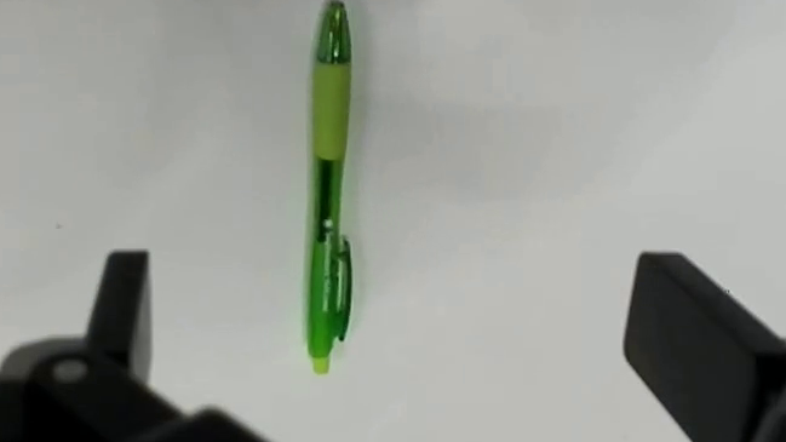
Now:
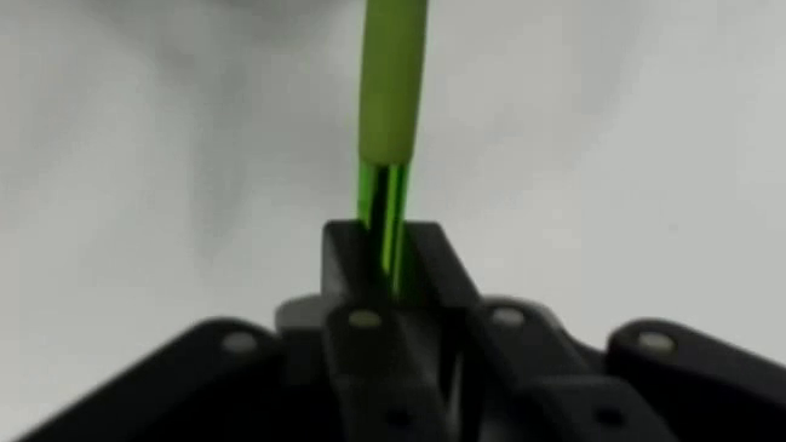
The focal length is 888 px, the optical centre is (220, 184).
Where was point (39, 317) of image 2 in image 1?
hidden
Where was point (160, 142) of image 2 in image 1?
[196, 329]
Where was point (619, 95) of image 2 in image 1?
[567, 327]
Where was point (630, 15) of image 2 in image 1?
[577, 272]
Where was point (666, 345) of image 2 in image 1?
on the gripper
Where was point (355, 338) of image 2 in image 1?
on the gripper
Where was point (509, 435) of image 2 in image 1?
on the gripper
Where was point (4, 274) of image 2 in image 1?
hidden
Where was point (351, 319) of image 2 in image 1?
on the gripper
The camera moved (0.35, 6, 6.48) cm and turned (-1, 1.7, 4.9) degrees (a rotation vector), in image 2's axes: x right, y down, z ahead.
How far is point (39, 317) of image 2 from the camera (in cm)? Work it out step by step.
Same point in image 1: hidden, so can't triangulate
Estimated depth ≈ 29.0 cm
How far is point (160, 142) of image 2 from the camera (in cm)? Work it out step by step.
Same point in image 1: (196, 329)
Lens distortion: small
Corrected for the turn = (196, 329) rotated by (1, -1.7, -4.9) degrees = (182, 316)
Shift in y = 316 − 142 = 174 px
Pixels from centre = 316 − 184 = 132 px
Depth = (focal length × move down − pixels from centre × move ahead) ÷ shift = (888 × 6 − 132 × 6.48) ÷ 174 = (5328 − 855.36) ÷ 174 = 4472.64 ÷ 174 = 25.7 cm
